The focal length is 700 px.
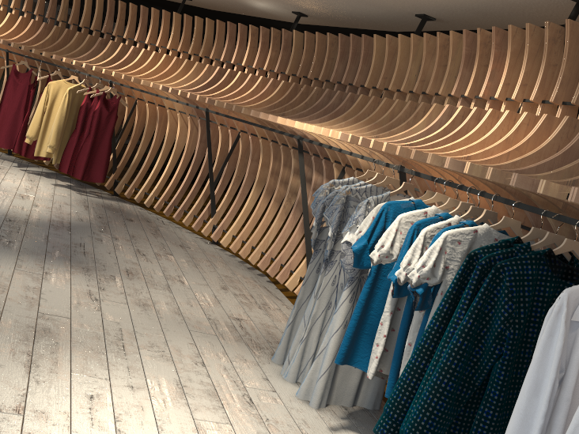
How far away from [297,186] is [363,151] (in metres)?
1.70

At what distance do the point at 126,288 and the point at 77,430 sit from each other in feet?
7.51

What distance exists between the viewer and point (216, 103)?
7006mm

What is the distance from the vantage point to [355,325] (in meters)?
3.64

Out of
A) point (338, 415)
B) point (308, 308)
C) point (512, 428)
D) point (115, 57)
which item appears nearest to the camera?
point (512, 428)

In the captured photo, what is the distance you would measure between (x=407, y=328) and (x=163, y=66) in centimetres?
637

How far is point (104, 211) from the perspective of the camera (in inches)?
311

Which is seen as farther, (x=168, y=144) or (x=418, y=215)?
(x=168, y=144)

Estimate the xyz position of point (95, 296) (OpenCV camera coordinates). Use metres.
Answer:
(-1.32, 0.54, 4.80)

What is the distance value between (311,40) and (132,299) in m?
3.57

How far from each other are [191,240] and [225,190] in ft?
19.1

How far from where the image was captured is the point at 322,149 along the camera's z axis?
21.2 ft

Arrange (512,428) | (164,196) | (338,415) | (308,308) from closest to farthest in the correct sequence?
(512,428), (338,415), (308,308), (164,196)

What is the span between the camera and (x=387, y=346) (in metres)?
3.62

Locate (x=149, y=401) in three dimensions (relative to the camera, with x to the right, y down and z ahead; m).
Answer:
(-0.68, 0.90, 3.47)

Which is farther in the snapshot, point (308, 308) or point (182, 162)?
point (182, 162)

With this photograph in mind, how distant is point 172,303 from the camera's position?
5.18 meters

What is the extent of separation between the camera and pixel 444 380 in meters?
2.69

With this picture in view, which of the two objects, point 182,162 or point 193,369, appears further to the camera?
point 182,162

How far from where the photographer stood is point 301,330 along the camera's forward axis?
4363mm

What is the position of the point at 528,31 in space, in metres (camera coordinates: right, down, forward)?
(1.47, -1.14, 4.27)

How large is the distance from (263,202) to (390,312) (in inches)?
159

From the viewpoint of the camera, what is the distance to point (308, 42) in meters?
7.22
